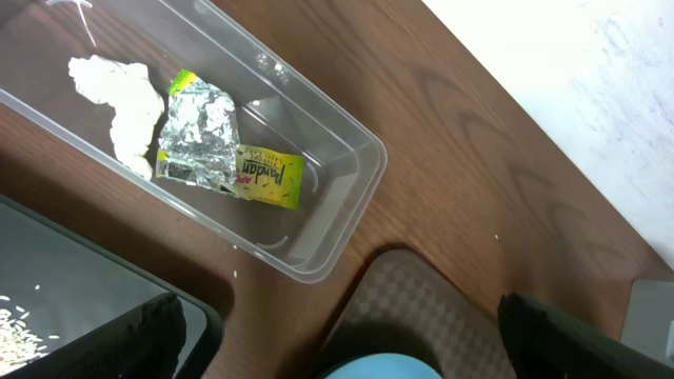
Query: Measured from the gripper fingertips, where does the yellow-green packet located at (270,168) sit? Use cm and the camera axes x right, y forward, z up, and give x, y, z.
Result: (-6.7, 23.8, 5.5)
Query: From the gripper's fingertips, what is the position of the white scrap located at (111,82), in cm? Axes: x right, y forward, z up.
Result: (-18.2, 17.6, 12.0)
